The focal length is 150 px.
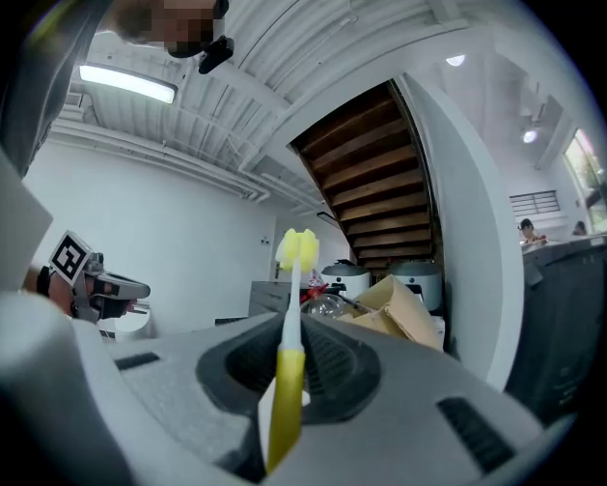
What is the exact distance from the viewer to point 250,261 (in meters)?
2.415

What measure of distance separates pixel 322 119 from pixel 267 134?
2.252ft

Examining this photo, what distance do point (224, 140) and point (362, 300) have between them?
236.6cm

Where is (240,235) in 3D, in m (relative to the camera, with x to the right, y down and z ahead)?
(-1.068, -0.133, 2.346)

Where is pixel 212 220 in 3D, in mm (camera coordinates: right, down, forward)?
(-1418, -352, 2031)

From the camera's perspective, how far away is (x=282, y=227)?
299.8 cm

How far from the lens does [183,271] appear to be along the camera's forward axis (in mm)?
1652

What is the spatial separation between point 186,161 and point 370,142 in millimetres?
2259

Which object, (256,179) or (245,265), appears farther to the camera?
(245,265)

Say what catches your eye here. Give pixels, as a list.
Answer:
- brush (287, 384)

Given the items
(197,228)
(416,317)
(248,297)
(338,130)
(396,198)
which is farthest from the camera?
(248,297)

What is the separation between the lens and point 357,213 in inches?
76.40

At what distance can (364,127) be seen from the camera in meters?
1.184

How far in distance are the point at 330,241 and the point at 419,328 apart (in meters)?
3.829

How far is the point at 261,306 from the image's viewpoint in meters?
1.005

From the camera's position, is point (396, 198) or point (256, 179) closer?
point (396, 198)

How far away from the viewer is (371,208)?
5.965 ft

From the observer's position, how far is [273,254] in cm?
277.4
